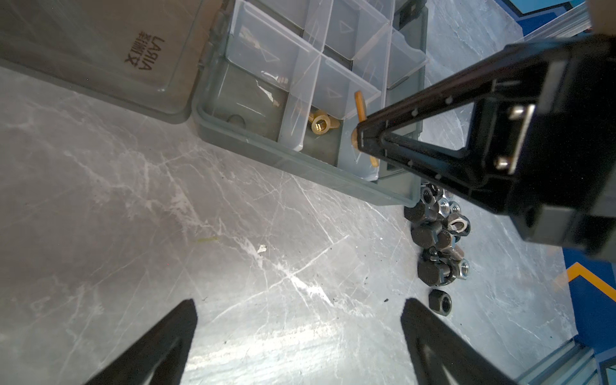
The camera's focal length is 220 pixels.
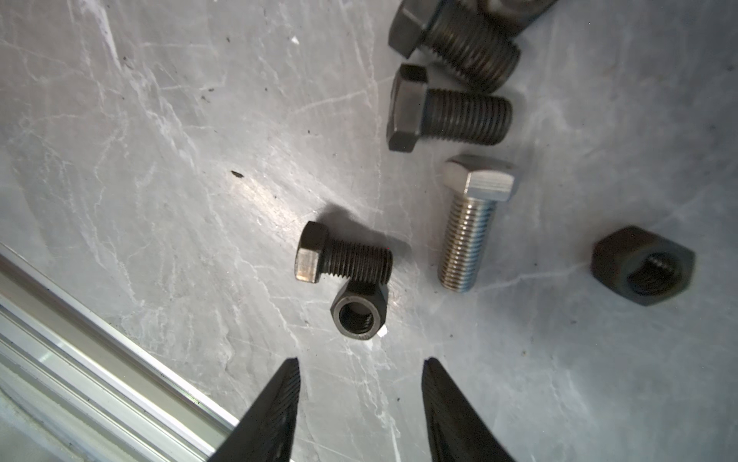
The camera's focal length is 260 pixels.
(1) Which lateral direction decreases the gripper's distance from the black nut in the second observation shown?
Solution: Right.
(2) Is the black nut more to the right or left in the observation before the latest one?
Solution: Right.
